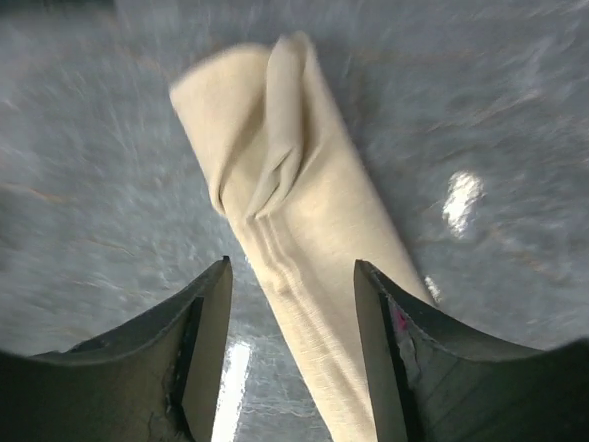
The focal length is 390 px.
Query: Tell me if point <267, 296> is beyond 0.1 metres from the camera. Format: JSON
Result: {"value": true}
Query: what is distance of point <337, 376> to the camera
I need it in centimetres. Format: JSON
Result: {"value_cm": 22.8}
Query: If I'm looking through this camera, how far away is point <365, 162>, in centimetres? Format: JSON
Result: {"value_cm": 22.2}
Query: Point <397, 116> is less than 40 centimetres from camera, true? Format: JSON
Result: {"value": true}
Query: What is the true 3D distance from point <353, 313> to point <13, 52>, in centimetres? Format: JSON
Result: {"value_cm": 28.6}
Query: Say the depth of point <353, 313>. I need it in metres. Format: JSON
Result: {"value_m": 0.219}
